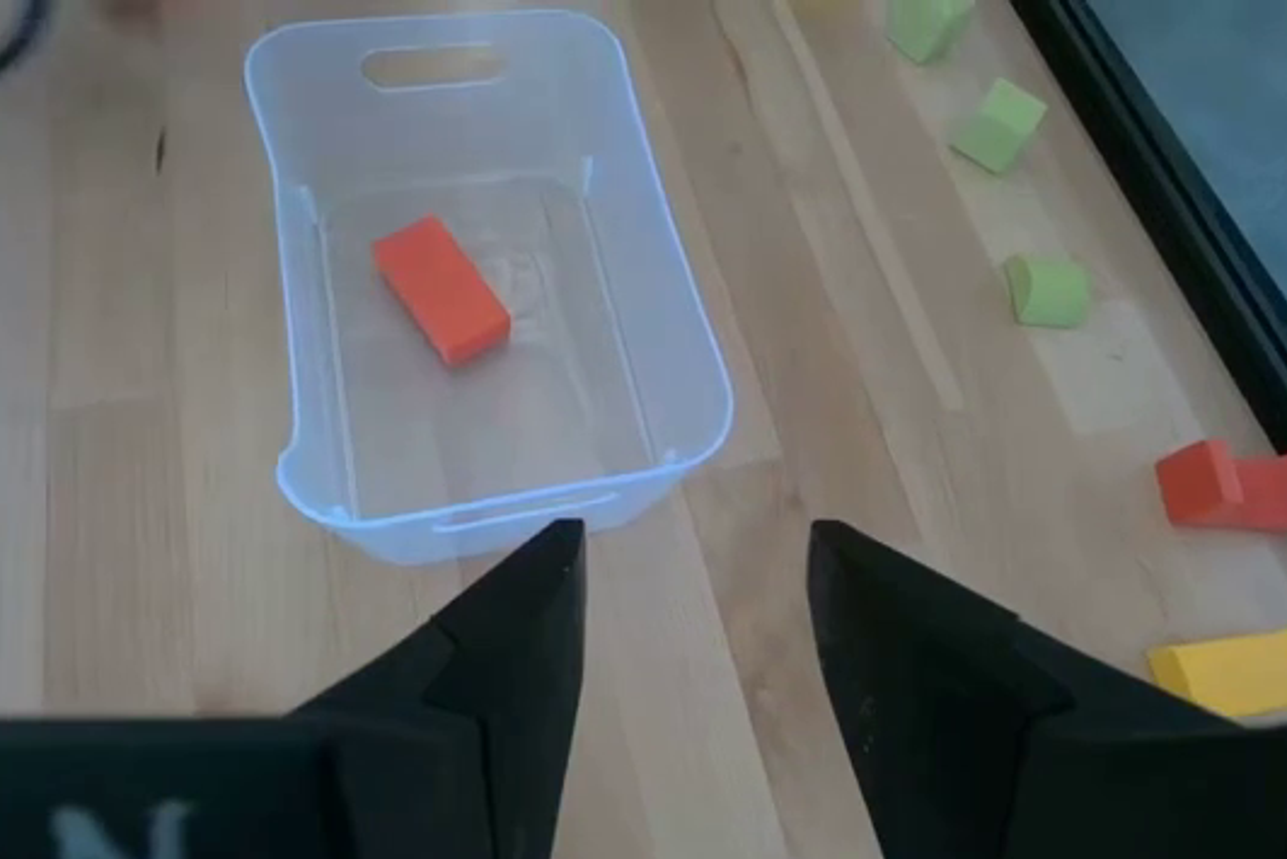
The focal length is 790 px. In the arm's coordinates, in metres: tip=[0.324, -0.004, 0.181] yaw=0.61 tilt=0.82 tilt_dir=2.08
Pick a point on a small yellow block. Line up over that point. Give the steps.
Small yellow block: pixel (1247, 676)
Spot straight below the gripper: (591, 728)
Error right in the picture ≈ 0.261 m
Error up in the picture ≈ 0.023 m
Picture right, in the arm's axes = (cos(yaw), sin(yaw)) = (cos(0.61), sin(0.61)) = (0.820, 0.573)
Picture up, in the arm's axes = (-sin(yaw), cos(yaw)) = (-0.573, 0.820)
Move = error right × picture right + error up × picture up = 0.261 × (0.820, 0.573) + 0.023 × (-0.573, 0.820) = (0.201, 0.168) m
Target = tip + move = (0.324, -0.004) + (0.201, 0.168) = (0.525, 0.164) m
Distance to move = √(0.201² + 0.168²) = 0.262 m
Lined up already (within 0.02 m)? 0.262 ≥ 0.02, so no
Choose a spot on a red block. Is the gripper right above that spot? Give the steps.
Red block: pixel (1273, 494)
Spot straight below the gripper: (591, 728)
Error right in the picture ≈ 0.295 m
Error up in the picture ≈ 0.099 m
Picture right, in the arm's axes = (cos(yaw), sin(yaw)) = (cos(0.61), sin(0.61)) = (0.820, 0.573)
Picture up, in the arm's axes = (-sin(yaw), cos(yaw)) = (-0.573, 0.820)
Move = error right × picture right + error up × picture up = 0.295 × (0.820, 0.573) + 0.099 × (-0.573, 0.820) = (0.185, 0.250) m
Target = tip + move = (0.324, -0.004) + (0.185, 0.250) = (0.509, 0.246) m
Distance to move = √(0.185² + 0.250²) = 0.311 m
Lined up (within 0.02 m)? 0.311 ≥ 0.02, so no
